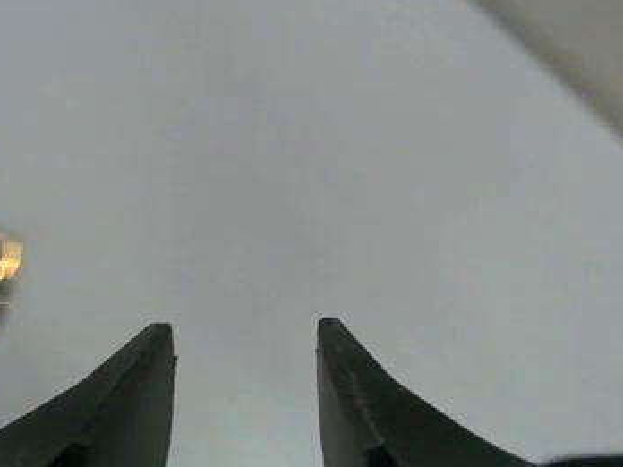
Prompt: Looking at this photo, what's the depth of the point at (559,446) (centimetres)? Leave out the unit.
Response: 37.5

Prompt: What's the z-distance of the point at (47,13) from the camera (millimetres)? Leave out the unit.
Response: 404

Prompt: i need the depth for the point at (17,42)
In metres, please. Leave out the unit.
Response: 0.393

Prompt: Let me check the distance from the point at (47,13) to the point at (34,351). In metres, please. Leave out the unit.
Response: 0.200

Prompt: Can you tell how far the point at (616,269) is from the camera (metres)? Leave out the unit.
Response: 0.425

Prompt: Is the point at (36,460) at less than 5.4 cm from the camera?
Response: No.

